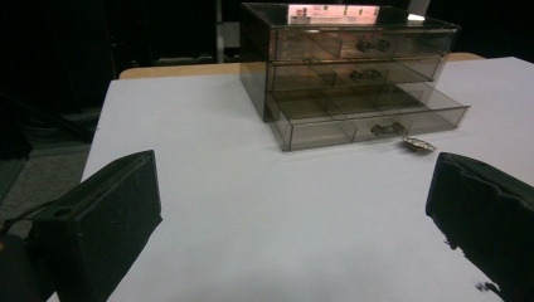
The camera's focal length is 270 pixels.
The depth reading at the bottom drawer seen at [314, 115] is 0.334m.
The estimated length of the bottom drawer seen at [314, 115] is 0.230m.
